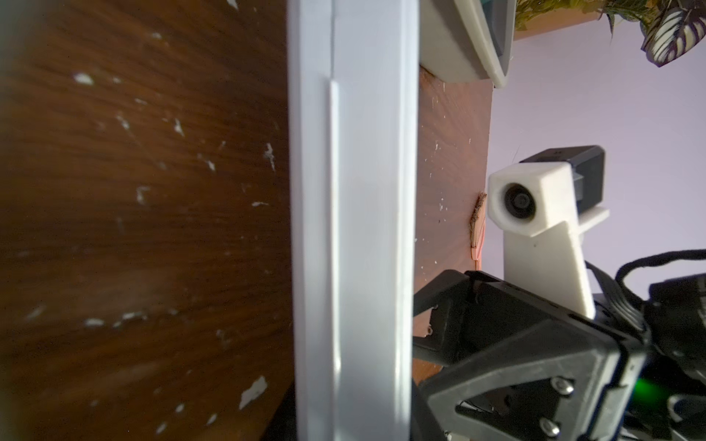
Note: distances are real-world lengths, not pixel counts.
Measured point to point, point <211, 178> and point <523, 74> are 76.3 cm apart.
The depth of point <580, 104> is 55.2 cm.
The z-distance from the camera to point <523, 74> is 59.3 cm.
